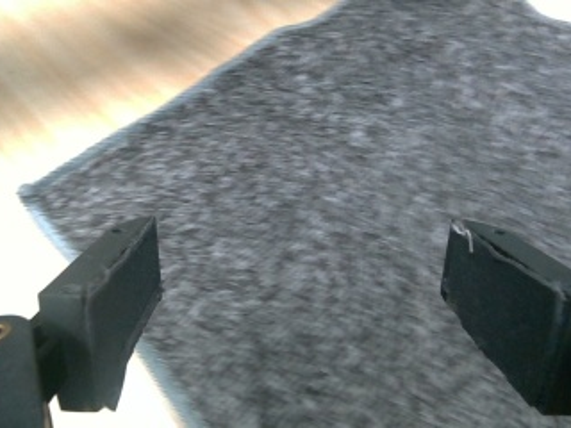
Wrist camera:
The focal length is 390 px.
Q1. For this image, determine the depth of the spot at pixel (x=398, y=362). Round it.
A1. 14 cm

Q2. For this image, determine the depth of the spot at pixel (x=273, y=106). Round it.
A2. 20 cm

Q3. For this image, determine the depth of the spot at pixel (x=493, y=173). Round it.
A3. 18 cm

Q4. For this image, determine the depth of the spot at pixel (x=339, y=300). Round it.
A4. 15 cm

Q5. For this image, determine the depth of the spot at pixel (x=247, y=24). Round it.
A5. 23 cm

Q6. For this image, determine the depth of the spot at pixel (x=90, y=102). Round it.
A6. 20 cm

